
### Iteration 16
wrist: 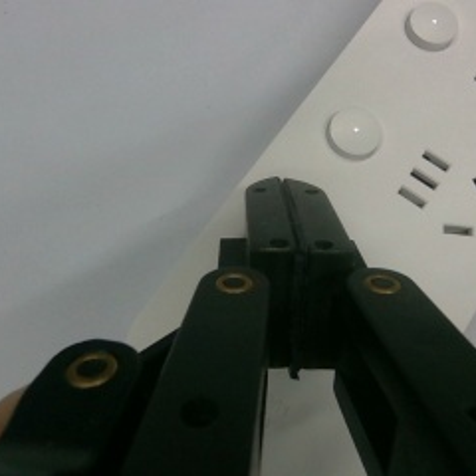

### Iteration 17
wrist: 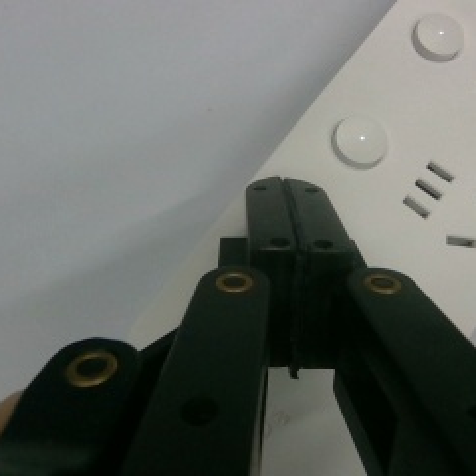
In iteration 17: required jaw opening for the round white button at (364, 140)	1.6 cm
